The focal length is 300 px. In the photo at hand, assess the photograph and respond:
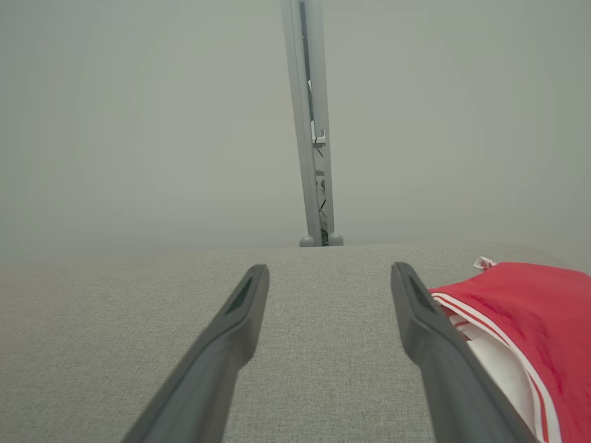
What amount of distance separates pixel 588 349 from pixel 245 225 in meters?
0.716

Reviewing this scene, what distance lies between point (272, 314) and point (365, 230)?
0.491 m

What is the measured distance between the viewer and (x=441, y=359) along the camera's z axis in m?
0.067

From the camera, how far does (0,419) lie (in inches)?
10.62

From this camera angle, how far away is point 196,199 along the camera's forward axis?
801mm

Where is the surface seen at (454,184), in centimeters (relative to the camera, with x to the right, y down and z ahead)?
(38.0, -9.0, 70.1)

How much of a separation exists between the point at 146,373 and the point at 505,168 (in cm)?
78.2

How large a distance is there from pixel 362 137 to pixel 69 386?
650 millimetres

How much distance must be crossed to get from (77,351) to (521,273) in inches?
18.56

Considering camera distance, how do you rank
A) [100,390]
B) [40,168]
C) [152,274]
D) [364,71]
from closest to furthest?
[100,390]
[152,274]
[364,71]
[40,168]

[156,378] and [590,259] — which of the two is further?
[590,259]

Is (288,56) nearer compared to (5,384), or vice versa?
(5,384)

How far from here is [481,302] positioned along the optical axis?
25.2cm

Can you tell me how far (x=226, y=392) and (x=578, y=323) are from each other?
289 mm

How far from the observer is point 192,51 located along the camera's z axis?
2.227 ft

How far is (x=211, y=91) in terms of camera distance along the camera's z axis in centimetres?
70.3

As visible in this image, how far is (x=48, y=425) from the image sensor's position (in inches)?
10.20

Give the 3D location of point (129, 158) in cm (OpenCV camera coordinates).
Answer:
(-39.7, -15.0, 77.9)

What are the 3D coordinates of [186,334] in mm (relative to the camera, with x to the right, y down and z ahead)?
(-120, 125, 337)

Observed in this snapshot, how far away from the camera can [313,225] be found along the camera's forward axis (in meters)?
0.799

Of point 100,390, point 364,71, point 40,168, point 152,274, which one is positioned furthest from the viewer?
point 40,168

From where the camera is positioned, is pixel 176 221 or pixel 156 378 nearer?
pixel 156 378

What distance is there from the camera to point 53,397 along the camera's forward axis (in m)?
0.285
